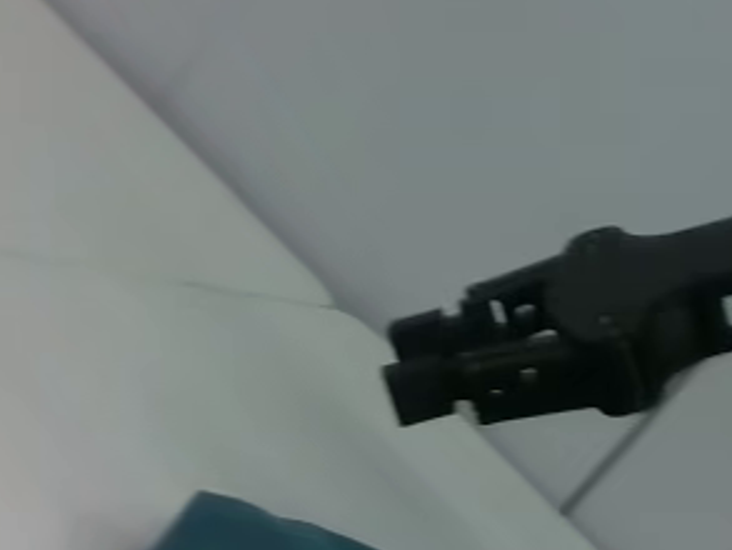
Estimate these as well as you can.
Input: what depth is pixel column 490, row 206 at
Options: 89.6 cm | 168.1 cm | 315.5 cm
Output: 89.6 cm
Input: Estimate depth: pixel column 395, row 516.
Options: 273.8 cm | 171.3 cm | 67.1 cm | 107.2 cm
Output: 67.1 cm
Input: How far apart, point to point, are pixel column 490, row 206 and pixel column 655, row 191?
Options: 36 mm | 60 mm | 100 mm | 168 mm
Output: 100 mm
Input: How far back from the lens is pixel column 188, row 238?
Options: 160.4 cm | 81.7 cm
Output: 81.7 cm
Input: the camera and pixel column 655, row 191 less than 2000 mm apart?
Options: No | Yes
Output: Yes
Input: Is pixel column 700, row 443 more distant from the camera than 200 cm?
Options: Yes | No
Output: No
